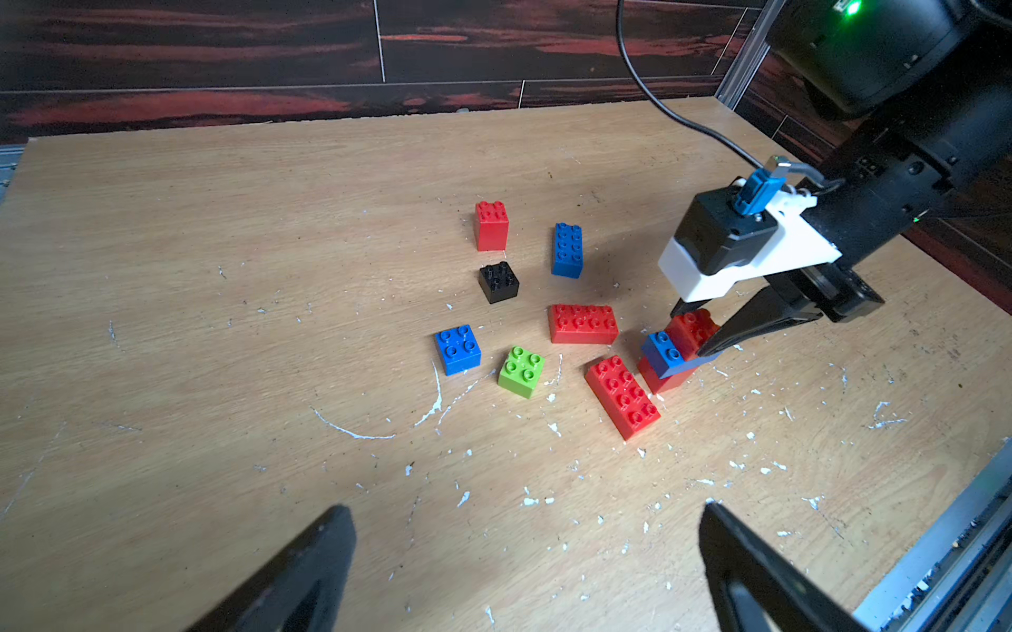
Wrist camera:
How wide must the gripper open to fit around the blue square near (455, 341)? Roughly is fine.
Approximately 3 cm.
